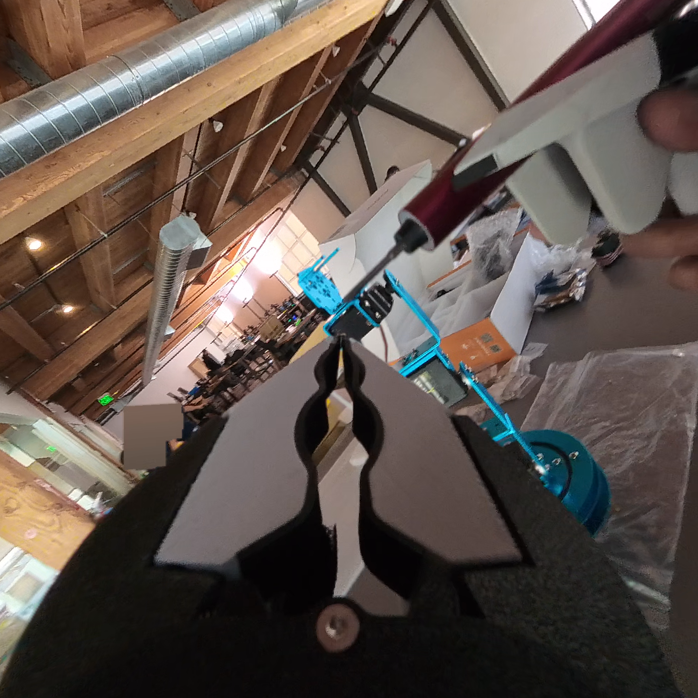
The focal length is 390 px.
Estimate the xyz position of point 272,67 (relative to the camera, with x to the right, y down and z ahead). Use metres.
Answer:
(-0.648, -2.378, 3.494)

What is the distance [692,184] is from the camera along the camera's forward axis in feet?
0.544

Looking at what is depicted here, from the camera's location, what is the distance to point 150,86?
245.5 cm

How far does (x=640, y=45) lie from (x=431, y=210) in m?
0.073

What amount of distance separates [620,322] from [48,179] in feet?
10.001

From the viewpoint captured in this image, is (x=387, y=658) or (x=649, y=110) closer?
(x=387, y=658)

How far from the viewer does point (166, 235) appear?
175.36 inches

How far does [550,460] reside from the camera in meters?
0.331

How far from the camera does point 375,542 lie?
0.228 feet

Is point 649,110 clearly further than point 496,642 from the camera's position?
Yes

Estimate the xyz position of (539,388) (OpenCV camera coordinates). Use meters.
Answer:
(0.265, 0.058, 0.536)

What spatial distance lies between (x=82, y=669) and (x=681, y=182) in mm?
238

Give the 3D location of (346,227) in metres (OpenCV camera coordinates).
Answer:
(-0.003, -0.203, 0.680)

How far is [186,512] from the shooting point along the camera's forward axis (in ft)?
0.226

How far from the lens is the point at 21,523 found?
2.004 metres

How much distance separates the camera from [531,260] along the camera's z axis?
75.4cm

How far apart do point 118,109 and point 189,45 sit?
648 millimetres

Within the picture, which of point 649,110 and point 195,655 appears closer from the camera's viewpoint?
point 195,655

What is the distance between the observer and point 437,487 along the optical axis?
7.5cm

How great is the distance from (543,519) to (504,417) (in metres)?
0.243

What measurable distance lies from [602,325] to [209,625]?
62.5cm
